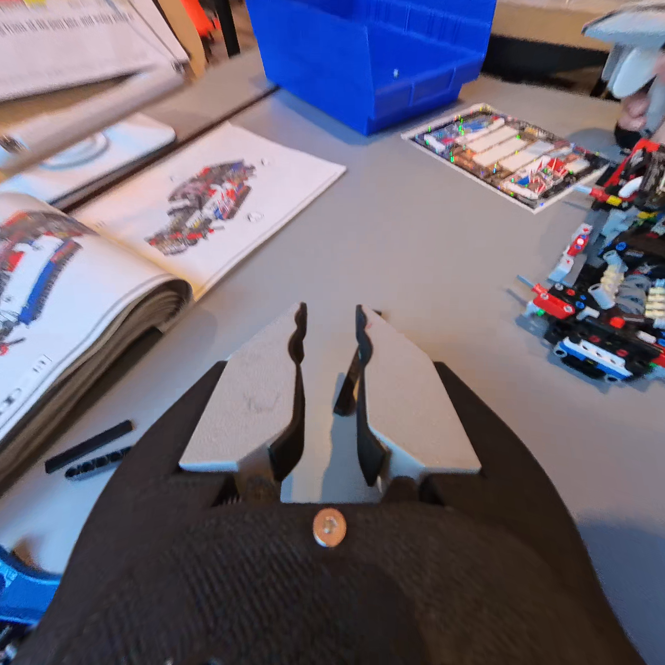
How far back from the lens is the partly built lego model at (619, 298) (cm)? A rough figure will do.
I'd estimate 19 centimetres.

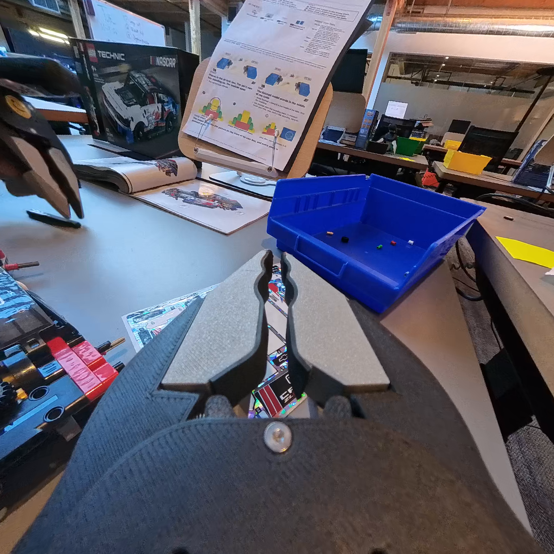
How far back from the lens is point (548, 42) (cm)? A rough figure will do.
I'd estimate 419 centimetres.

